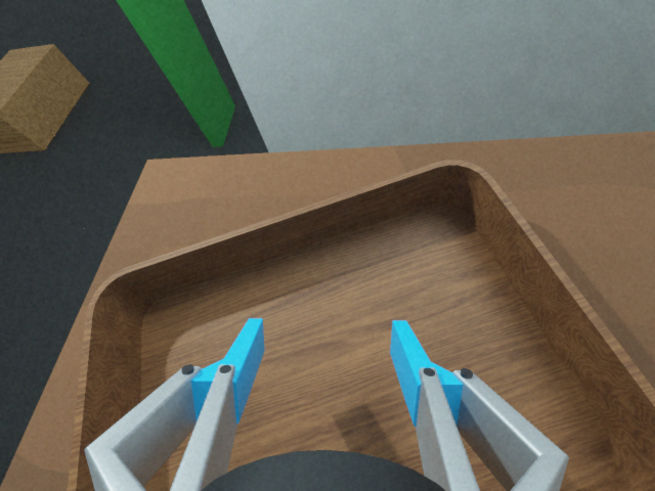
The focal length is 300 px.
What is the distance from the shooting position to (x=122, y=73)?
1.957 m

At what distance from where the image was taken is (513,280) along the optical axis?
8.12 inches

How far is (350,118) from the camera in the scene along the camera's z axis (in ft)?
2.070

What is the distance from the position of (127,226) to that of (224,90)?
4.800 feet

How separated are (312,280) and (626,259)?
0.224 meters

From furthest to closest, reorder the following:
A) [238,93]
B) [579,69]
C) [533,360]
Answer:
[238,93] > [579,69] > [533,360]

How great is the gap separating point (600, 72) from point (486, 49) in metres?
0.207

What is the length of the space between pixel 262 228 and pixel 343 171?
11.3 centimetres

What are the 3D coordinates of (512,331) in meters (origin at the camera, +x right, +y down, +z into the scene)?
(0.122, 0.057, 0.196)

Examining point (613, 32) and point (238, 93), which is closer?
point (613, 32)

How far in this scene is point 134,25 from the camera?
1.003m

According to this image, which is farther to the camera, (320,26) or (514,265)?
(320,26)

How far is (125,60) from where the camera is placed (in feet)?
6.644

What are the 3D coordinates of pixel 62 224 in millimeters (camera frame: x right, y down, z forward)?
(-1254, -99, 1408)

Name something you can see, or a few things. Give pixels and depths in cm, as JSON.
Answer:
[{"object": "tray", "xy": [339, 331], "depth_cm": 21.3}]

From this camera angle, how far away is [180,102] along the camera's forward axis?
1.710 m

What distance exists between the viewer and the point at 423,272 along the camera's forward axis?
0.734ft

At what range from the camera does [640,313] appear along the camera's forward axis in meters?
0.193
